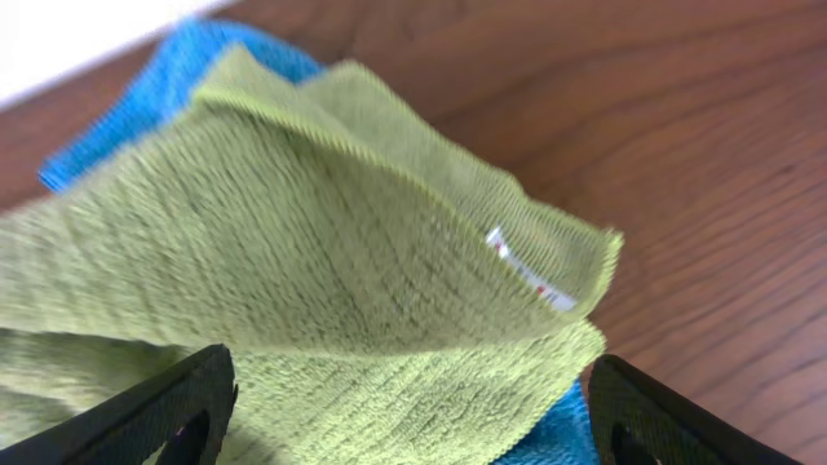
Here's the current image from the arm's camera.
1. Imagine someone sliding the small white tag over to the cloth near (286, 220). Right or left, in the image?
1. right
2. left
2.
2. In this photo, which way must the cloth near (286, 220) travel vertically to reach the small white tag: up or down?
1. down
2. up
1.
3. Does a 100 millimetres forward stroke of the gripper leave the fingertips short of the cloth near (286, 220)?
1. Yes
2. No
2.
